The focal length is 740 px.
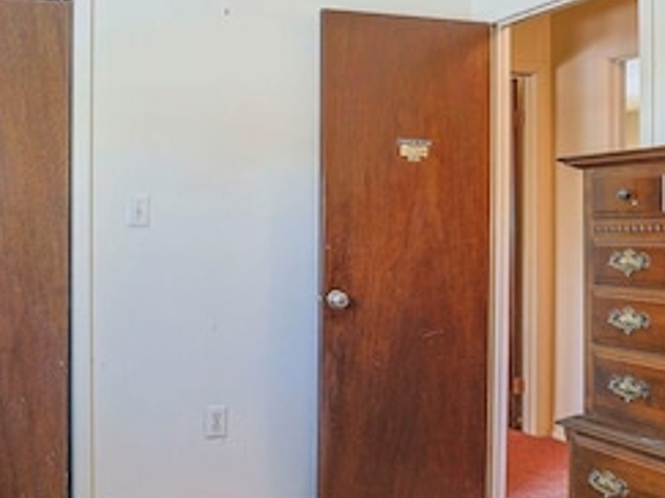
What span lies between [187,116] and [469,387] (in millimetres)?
1503

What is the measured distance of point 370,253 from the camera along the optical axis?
2.85 metres

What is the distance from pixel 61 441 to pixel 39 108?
1176 millimetres

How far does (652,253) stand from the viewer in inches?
78.9

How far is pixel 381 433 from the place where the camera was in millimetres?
2896

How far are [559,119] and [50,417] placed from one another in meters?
3.05

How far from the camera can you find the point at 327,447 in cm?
279

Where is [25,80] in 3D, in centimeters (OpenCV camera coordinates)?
(-106, -58, 235)

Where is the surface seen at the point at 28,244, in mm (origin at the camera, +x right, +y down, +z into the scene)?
(-1055, -13, 2378)

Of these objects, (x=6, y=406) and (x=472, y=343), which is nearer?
(x=6, y=406)

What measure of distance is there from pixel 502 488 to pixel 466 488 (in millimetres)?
205

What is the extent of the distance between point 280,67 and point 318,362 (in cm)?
111

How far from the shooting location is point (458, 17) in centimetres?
314

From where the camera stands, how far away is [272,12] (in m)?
2.76

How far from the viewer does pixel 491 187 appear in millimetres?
3151

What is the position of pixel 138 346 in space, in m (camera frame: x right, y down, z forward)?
(-0.71, 0.35, 2.56)

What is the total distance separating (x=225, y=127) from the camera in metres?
2.70

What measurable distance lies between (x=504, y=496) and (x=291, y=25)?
2.07 metres

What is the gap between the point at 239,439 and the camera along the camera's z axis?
9.09ft

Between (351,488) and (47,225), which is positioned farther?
(351,488)
